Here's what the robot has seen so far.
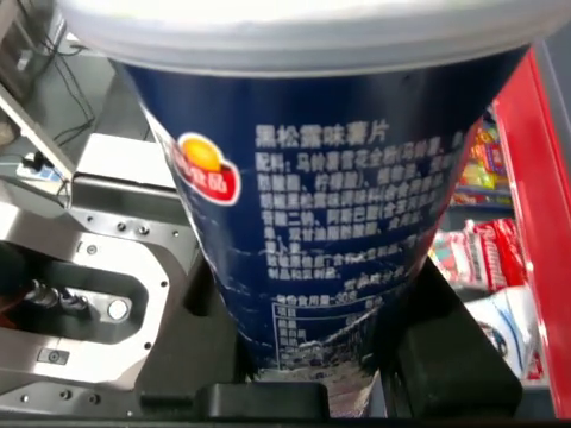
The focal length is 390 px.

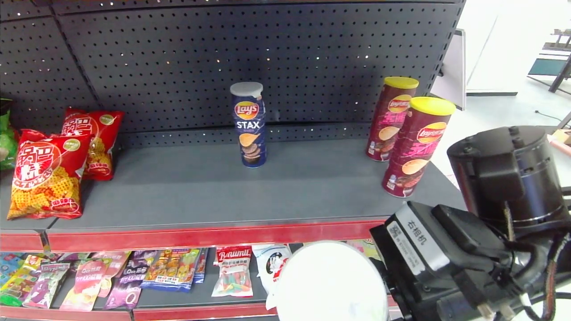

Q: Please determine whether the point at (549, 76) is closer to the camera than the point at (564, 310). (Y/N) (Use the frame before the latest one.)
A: N.
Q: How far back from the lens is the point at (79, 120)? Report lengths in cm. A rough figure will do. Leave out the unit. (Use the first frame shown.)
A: 138
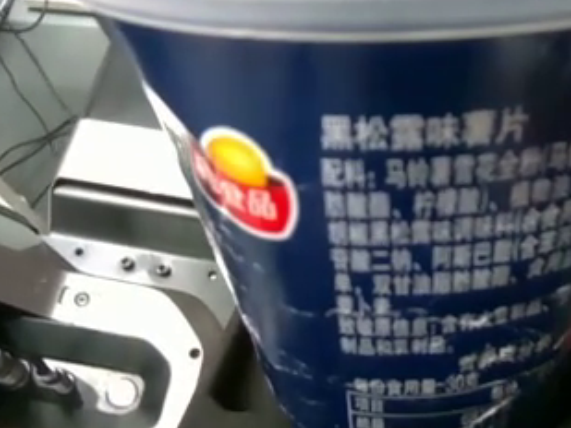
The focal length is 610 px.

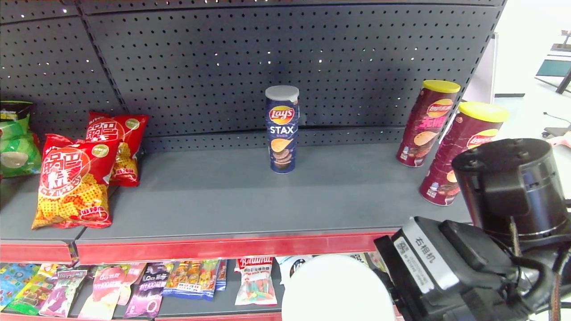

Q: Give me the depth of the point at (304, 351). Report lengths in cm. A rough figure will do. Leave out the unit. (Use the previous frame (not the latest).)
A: 7
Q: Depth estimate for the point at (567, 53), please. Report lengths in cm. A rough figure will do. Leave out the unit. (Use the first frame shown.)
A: 32
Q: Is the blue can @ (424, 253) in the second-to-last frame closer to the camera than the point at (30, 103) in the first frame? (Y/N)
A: Y.
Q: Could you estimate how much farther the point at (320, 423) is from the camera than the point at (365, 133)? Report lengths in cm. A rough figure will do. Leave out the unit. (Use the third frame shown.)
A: 3
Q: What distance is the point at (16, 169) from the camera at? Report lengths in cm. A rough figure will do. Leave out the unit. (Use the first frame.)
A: 129
